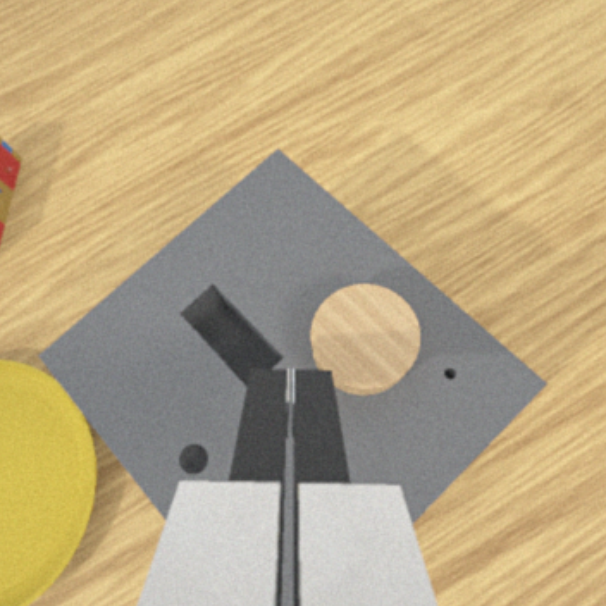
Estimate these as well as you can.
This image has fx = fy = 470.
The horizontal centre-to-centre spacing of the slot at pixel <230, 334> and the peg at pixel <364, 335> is 6.1 centimetres.
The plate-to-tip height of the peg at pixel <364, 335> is 1.9 centimetres.
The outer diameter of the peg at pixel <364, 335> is 4.5 centimetres.
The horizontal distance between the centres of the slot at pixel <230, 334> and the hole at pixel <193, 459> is 5.8 centimetres.
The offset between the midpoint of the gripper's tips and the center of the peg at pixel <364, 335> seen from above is 3.7 centimetres.
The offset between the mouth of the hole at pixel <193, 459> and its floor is 1.0 centimetres.
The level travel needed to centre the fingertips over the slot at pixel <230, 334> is 4.2 centimetres.
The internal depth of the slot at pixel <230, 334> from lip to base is 3.3 centimetres.
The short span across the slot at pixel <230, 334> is 2.2 centimetres.
